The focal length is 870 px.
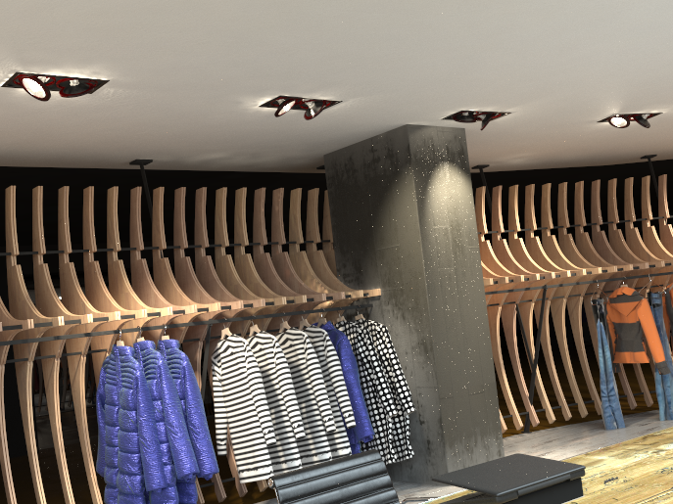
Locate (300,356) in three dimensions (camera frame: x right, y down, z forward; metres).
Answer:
(-0.26, 0.77, 6.37)

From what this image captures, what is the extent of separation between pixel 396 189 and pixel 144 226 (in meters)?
5.95

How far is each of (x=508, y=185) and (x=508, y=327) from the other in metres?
3.48

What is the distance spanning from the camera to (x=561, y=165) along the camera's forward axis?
31.7 feet

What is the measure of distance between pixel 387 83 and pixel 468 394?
2601mm

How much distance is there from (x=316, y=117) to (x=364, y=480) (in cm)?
367

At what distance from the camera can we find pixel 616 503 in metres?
2.30

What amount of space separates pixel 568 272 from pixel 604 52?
324cm

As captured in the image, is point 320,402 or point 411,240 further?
point 411,240

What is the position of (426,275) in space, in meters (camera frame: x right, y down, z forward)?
(0.69, 0.18, 6.61)

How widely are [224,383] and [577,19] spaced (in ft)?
11.4

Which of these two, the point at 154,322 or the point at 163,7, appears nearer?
the point at 163,7

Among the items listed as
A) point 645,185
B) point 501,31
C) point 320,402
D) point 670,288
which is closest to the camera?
point 501,31

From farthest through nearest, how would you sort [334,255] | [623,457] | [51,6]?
[334,255] > [51,6] > [623,457]

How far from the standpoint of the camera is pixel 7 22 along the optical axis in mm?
3874

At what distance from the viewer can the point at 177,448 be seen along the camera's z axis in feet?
18.0

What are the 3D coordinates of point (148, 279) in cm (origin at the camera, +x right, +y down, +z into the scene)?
(-140, 21, 657)

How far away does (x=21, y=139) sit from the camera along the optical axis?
5947 millimetres

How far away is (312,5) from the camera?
13.1 ft

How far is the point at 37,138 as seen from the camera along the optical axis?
5.96 metres

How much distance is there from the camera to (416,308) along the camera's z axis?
6.69 meters

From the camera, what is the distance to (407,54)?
16.1ft

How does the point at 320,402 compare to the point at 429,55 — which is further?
the point at 320,402
